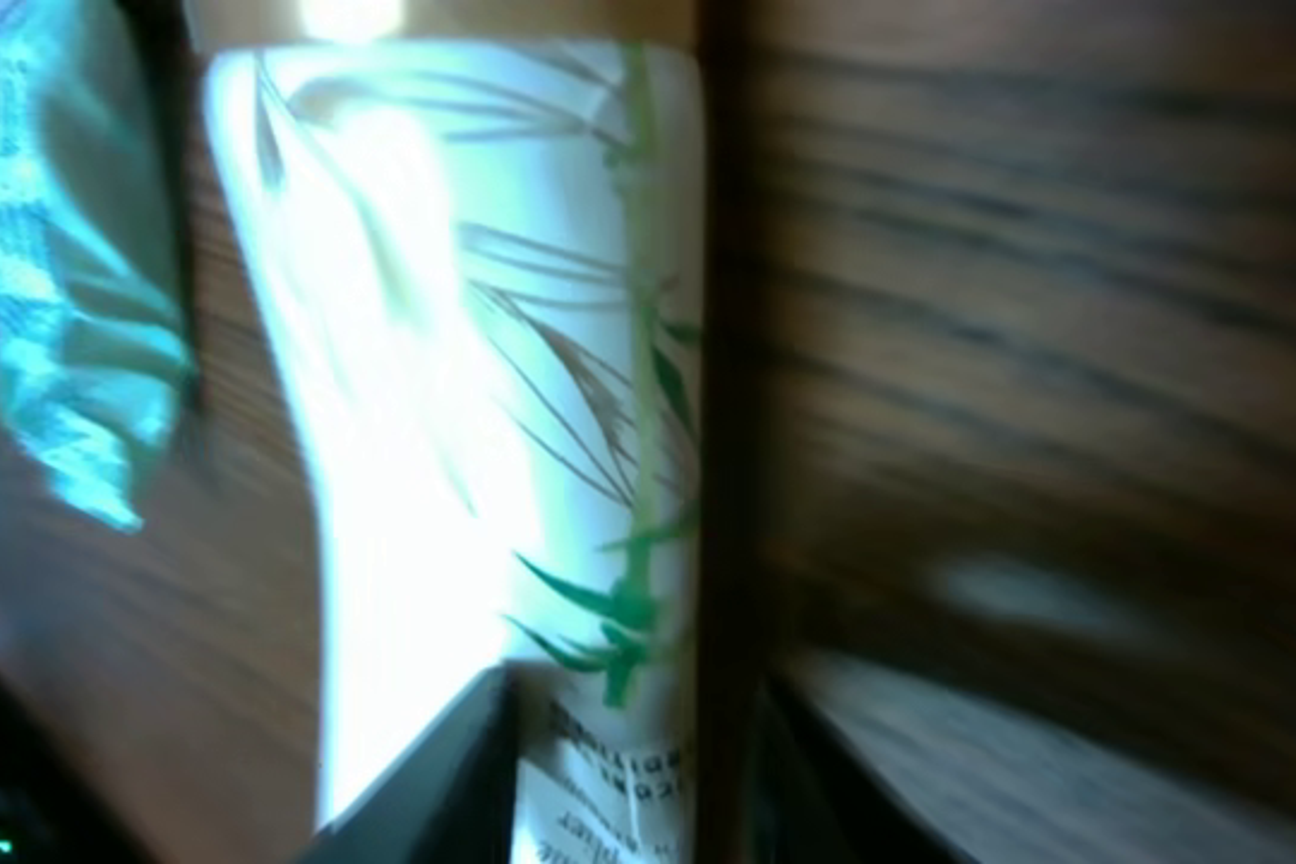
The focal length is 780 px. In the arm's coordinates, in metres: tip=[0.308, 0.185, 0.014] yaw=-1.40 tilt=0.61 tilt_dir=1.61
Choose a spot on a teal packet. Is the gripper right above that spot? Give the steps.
Teal packet: pixel (42, 99)
Where the gripper would land: (632, 714)
Offset right in the picture ≈ -0.121 m
Offset up in the picture ≈ 0.073 m
Picture right, in the arm's axes = (cos(yaw), sin(yaw)) = (cos(-1.40), sin(-1.40)) = (0.170, -0.985)
Picture up, in the arm's axes = (-sin(yaw), cos(yaw)) = (0.985, 0.170)
Move = offset right * picture right + offset up * picture up = -0.121 * (0.170, -0.985) + 0.073 * (0.985, 0.170) = (0.051, 0.132) m
Target = tip + move = (0.308, 0.185) + (0.051, 0.132) = (0.359, 0.317) m
Distance to move = sqrt(0.051^2 + 0.132^2) = 0.142 m
Lined up (within 0.02 m)? 0.142 >= 0.02, so no
